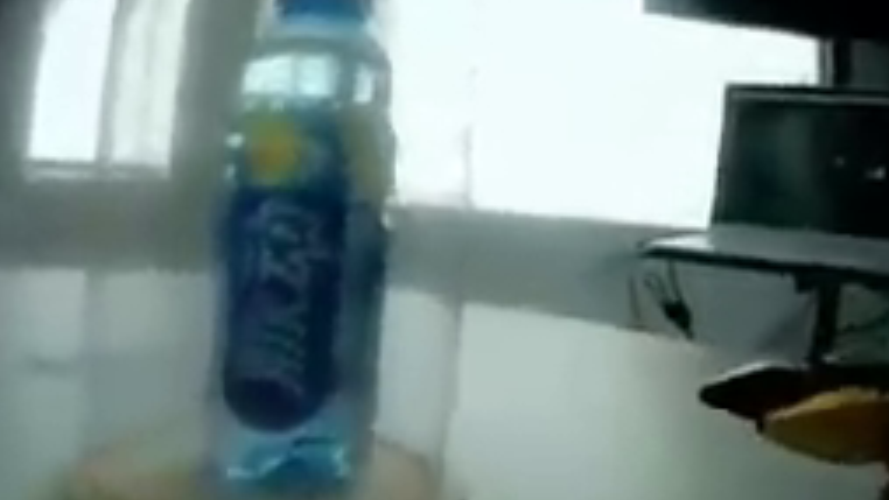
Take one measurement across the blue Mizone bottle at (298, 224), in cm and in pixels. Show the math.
Real size ≈ 6.3 cm
Endpoints: (222, 220), (386, 229)
Apparent size = √((386 − 222)² + (229 − 220)²) = 164 px
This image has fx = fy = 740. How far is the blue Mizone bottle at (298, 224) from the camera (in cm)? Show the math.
Distance from the camera = focal length × real size / apparent size = 740 × 6.3 / 164 = 28.4 cm
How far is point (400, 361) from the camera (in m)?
0.300
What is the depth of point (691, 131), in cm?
137.4
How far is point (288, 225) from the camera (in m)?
0.268
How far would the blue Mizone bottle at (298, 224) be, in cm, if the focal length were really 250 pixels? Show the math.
Distance from the camera = focal length × real size / apparent size = 250 × 6.3 / 164 = 9.6 cm
